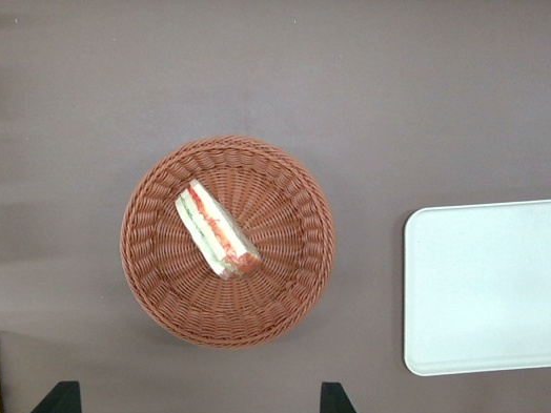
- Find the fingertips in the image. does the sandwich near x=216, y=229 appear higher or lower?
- In the image, the sandwich near x=216, y=229 appears higher than the fingertips.
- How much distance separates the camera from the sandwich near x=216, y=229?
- Estimated at 0.517 meters.
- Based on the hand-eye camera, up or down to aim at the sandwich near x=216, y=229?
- Should be up.
